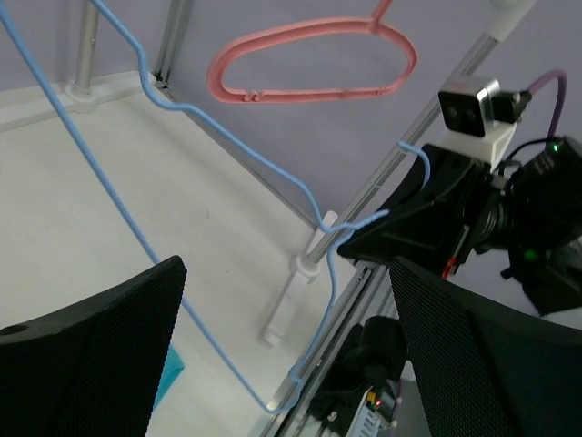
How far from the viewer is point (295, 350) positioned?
1.933 feet

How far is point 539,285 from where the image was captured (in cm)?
33.2

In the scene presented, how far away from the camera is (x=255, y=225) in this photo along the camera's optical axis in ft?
2.359

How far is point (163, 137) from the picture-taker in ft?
2.439

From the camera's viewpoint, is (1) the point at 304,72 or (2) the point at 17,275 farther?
(1) the point at 304,72

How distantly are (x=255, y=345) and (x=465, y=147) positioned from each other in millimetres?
425

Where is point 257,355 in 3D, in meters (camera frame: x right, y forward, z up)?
(-0.054, 0.553, -0.209)

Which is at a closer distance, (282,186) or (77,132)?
(77,132)

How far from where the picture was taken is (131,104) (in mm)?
761

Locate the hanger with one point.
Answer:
[380, 27]

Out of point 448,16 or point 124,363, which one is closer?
point 124,363

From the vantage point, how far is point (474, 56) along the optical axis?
397mm

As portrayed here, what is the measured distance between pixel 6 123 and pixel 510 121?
2.321 ft

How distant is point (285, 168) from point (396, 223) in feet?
1.995

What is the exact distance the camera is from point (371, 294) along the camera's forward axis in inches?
29.76

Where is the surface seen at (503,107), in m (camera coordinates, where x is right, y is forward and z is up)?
(0.157, 0.262, 0.085)

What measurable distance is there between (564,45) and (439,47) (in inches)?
6.74

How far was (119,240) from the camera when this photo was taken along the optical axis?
0.559 m
